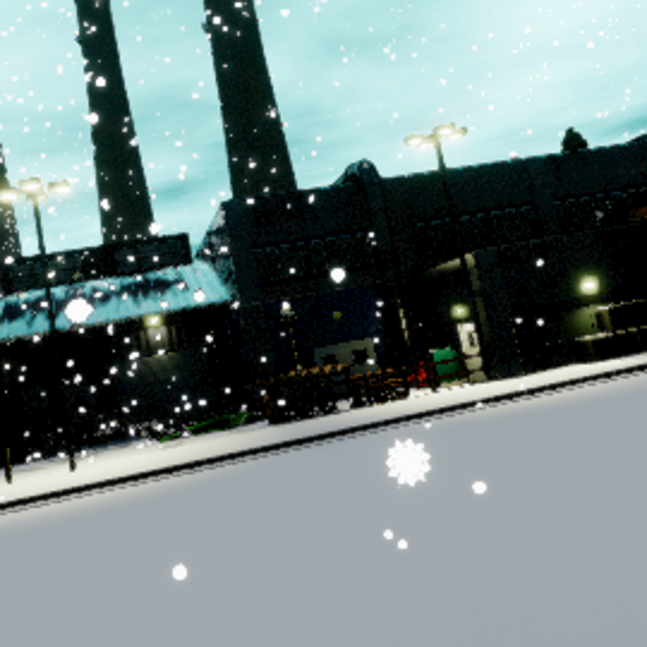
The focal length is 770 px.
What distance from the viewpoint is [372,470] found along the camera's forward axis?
17.2 meters

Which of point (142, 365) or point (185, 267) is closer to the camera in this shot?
point (142, 365)

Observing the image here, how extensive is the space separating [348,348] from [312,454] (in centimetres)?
1578

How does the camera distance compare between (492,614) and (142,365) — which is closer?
(492,614)

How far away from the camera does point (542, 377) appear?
92.2ft

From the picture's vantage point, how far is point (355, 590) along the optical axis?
31.0 ft

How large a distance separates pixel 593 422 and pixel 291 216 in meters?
21.3

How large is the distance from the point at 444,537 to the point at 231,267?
87.9ft

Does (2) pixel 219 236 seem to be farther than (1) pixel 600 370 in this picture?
Yes

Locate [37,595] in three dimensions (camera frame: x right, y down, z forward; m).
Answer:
(-4.35, 4.03, 11.86)

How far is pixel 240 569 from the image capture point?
11.3 m

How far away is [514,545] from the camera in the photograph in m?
10.1

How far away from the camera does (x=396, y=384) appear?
99.9ft

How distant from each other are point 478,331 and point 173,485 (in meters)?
14.1

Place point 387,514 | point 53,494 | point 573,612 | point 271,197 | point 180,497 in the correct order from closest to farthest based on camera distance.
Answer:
point 573,612 → point 387,514 → point 180,497 → point 53,494 → point 271,197

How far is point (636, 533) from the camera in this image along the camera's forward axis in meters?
9.74

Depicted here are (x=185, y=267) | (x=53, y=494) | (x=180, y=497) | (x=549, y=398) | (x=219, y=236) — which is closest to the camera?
(x=180, y=497)

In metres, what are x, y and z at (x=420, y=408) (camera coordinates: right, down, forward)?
(3.03, 2.61, 25.35)

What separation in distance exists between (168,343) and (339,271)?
34.8 metres

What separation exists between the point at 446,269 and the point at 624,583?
2527 centimetres

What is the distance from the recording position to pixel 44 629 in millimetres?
10131

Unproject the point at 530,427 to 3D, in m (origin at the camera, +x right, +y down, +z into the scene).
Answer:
(4.91, 2.40, 19.15)

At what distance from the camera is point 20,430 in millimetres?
37307
